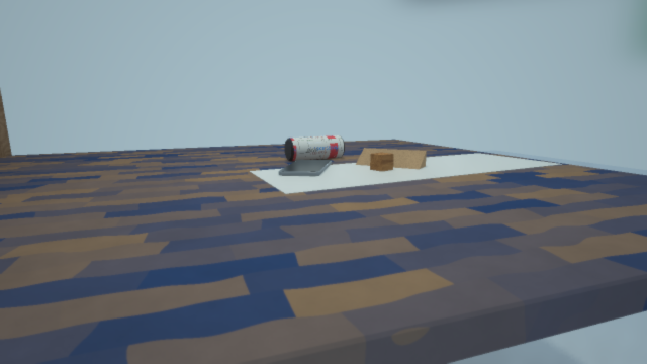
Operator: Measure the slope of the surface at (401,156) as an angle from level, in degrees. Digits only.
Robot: 36
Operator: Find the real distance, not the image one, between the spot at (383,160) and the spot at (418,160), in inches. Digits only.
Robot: 3.3
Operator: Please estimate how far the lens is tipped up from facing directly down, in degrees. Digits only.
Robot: 79
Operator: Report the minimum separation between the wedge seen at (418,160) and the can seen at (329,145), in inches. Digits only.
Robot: 2.9
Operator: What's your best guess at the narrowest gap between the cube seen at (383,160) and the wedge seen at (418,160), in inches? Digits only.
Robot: 0.6
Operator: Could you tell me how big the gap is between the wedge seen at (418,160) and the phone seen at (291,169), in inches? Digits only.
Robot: 2.0
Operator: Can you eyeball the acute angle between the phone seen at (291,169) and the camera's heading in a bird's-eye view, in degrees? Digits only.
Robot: 9
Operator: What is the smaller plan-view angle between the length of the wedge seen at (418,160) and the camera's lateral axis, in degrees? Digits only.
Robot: 31
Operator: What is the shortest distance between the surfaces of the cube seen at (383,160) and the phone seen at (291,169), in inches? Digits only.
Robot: 3.3
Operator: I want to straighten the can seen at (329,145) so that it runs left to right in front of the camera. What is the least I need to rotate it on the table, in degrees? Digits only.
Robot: 26
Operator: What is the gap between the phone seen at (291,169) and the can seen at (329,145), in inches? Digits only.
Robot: 0.8
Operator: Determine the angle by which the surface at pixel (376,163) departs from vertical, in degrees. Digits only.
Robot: 0
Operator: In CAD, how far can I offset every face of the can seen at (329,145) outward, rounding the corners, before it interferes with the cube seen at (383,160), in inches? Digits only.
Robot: 6.3
